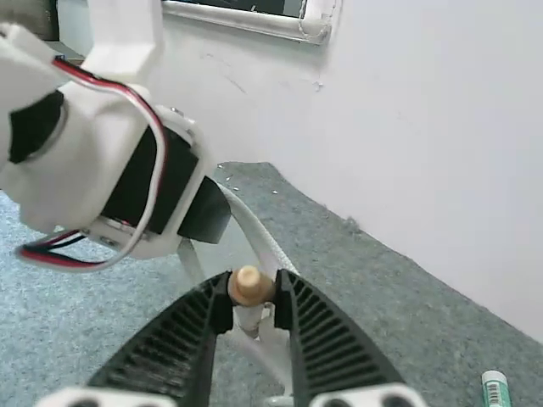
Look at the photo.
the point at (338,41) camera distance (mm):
584
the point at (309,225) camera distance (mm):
585
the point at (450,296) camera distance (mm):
493
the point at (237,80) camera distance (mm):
813
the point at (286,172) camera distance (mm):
765
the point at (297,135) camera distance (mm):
713
